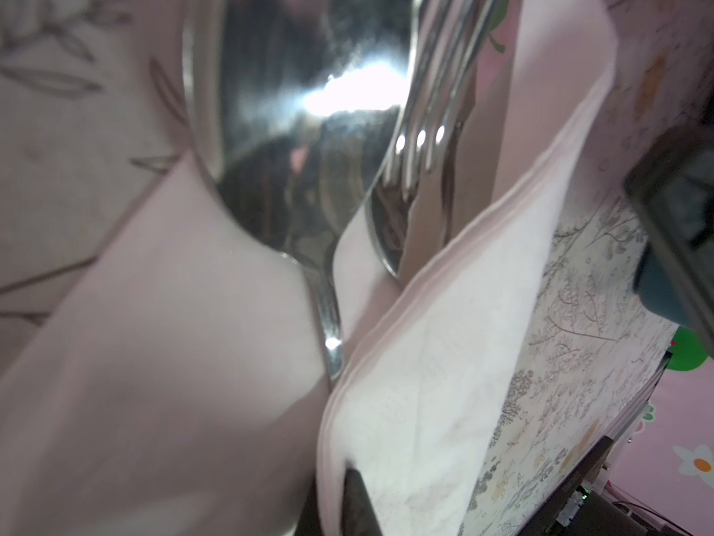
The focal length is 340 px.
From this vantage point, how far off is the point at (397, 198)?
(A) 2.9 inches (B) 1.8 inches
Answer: (A) 2.9 inches
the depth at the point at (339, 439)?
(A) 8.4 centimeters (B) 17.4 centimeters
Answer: (A) 8.4 centimeters
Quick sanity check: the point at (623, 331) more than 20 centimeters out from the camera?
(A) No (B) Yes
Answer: (B) Yes
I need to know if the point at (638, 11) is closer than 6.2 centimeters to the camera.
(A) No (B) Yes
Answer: (A) No
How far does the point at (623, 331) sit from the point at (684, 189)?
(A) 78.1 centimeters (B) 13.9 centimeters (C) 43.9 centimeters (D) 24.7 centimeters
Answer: (D) 24.7 centimeters
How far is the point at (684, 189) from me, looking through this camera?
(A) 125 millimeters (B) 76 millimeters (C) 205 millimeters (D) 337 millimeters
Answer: (B) 76 millimeters
